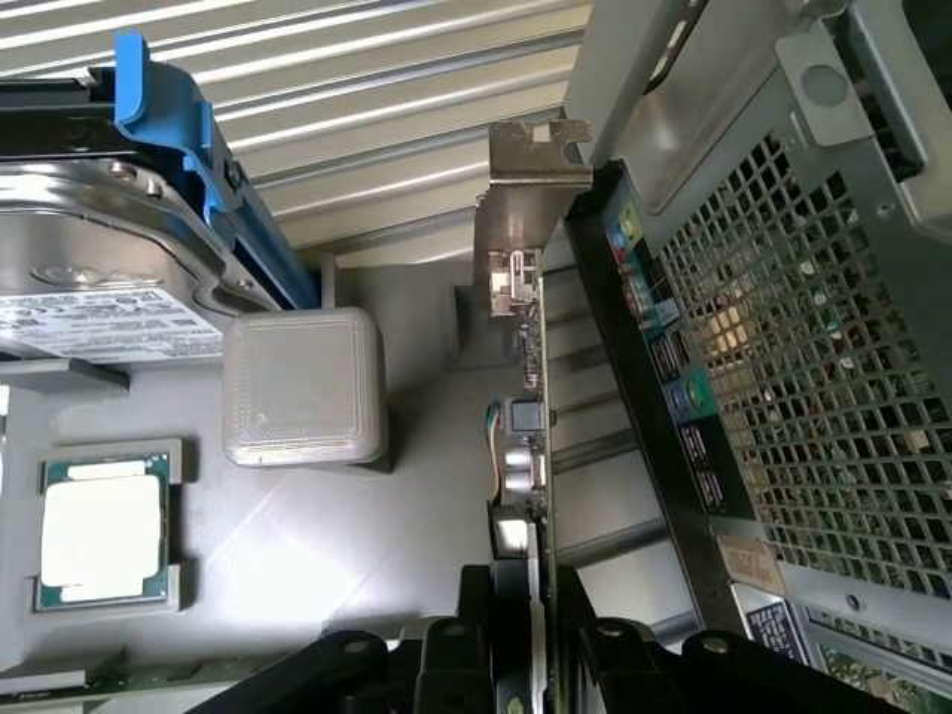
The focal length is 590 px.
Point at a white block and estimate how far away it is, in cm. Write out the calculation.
Location: (305, 387)
Endpoints: (223, 390), (385, 384)
Apparent span = √((385 - 223)² + (390 - 384)²) = 162 px
Actual span ≈ 2.9 cm
Depth = focal length · actual span / apparent span = 590 · 2.9 / 162 = 10.6 cm
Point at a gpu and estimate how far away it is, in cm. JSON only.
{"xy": [530, 446], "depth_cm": 13.8}
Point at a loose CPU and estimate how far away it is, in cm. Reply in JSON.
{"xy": [101, 530], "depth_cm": 21.7}
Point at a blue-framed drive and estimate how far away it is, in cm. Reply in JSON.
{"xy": [89, 253], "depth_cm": 12.8}
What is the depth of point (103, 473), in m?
0.223
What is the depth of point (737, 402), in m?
0.187
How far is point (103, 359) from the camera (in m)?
0.215
